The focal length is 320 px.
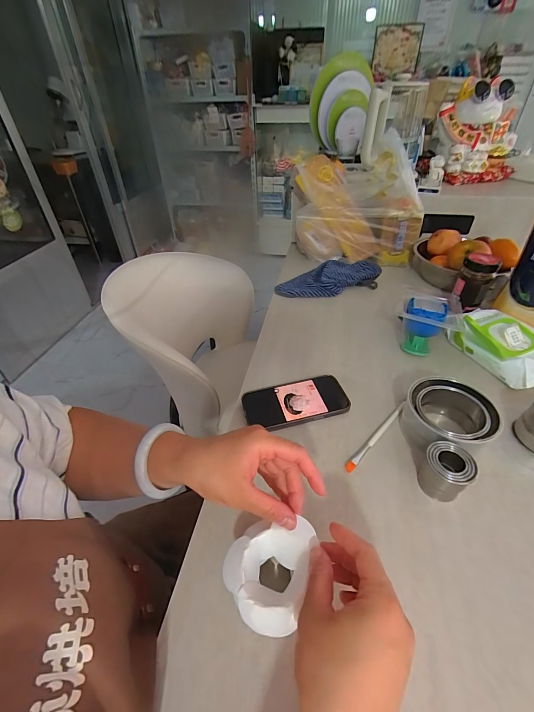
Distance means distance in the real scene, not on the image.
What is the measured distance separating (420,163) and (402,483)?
41.07 inches

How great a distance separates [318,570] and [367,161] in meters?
0.95

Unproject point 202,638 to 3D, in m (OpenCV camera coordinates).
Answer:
(-0.059, 0.262, 0.295)

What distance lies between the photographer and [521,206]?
802 millimetres

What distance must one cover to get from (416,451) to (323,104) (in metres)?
1.20

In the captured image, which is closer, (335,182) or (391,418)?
(391,418)

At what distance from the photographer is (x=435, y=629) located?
11.59 inches

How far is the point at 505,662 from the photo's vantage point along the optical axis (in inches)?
10.91

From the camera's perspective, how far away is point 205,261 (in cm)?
95.2

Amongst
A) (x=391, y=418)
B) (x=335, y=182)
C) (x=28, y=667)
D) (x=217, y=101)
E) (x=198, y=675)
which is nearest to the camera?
(x=28, y=667)

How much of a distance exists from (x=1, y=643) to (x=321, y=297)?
69.6cm

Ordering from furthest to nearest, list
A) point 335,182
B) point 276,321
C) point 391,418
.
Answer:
point 335,182 → point 276,321 → point 391,418

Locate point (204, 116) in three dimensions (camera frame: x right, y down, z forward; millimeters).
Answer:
(-445, -1704, 2271)

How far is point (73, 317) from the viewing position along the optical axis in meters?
1.86

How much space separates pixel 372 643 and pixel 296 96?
262.2 cm

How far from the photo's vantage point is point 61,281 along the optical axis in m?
1.83

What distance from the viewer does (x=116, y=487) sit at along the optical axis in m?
0.35

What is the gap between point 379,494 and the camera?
1.285 ft

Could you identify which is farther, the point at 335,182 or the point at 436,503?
the point at 335,182

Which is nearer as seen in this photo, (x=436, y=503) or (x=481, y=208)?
(x=436, y=503)

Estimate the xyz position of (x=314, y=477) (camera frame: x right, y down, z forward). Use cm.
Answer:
(4.7, 12.0, 31.3)

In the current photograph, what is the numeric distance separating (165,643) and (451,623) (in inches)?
10.43

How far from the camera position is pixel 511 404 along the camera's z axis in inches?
19.45
